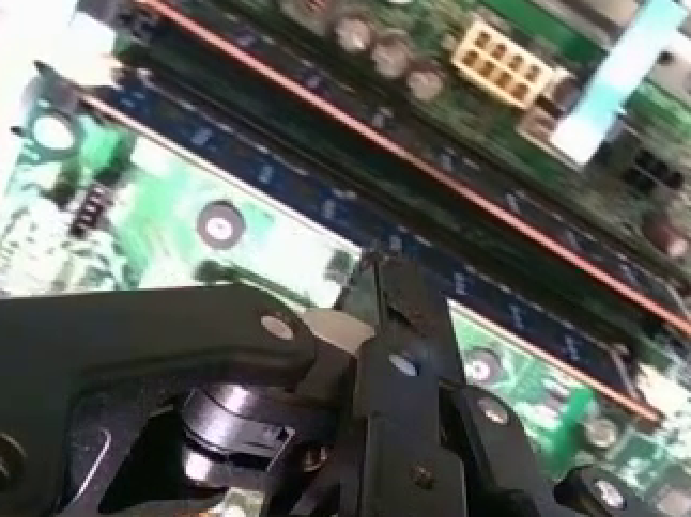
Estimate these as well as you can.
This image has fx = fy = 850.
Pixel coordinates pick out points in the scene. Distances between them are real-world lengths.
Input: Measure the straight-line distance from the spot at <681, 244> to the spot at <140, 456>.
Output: About 13.7 cm.
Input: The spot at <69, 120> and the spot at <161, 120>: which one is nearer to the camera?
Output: The spot at <161, 120>.
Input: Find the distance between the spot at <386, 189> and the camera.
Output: About 20.0 cm.
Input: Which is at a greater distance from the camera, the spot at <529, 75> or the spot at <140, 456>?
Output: The spot at <529, 75>.
